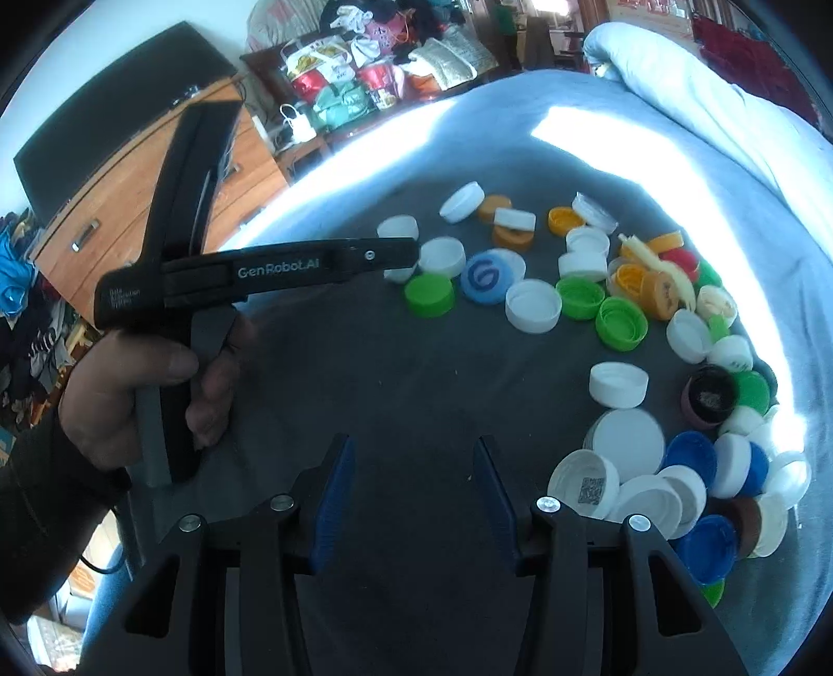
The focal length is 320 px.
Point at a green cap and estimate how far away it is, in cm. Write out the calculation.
Pixel: (429, 293)
Edge pixels: (405, 299), (453, 290)
Span in pixels = sqrt((453 - 405)^2 + (299 - 290)^2) = 49 px
Real span ≈ 2.9 cm
Depth = focal length * real span / span in pixels = 320 * 2.9 / 49 = 18.9 cm
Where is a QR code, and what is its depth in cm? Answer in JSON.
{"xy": [585, 483], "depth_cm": 10.0}
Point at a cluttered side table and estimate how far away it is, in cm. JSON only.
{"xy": [364, 88], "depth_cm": 93.9}
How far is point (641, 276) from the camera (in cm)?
15.3
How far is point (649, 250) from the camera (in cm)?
16.0
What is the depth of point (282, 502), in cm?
7.2
